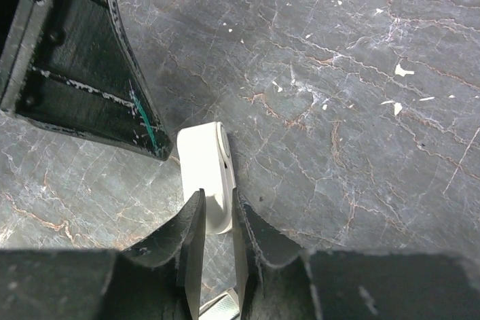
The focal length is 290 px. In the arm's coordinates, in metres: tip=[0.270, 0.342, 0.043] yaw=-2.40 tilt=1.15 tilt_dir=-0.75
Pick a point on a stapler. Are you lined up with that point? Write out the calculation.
Stapler: pixel (204, 159)
Spot straight below the gripper: (221, 198)
Gap right in the picture ~ -0.009 m
Gap up in the picture ~ 0.022 m
Picture right, in the arm's axes = (cos(yaw), sin(yaw)) = (cos(-2.40), sin(-2.40)) = (-0.737, -0.675)
Picture up, in the arm's axes = (-sin(yaw), cos(yaw)) = (0.675, -0.737)
Move = gap right * picture right + gap up * picture up = -0.009 * (-0.737, -0.675) + 0.022 * (0.675, -0.737) = (0.021, -0.010) m
New position = tip + move = (0.270, 0.342) + (0.021, -0.010) = (0.291, 0.332) m
Distance to move = sqrt(0.021**2 + (-0.010)**2) = 0.023 m
Lined up (within 0.02 m)? 0.023 >= 0.02, so no
